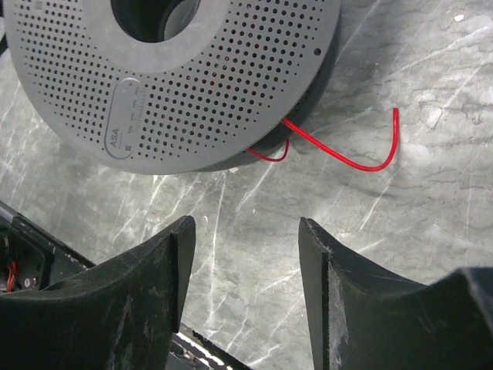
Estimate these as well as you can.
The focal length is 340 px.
Is the perforated black plastic spool at [161, 107] right of the gripper or left of it?
Left
Find the distance between the perforated black plastic spool at [161, 107] and the camera.
Approximately 18.0cm
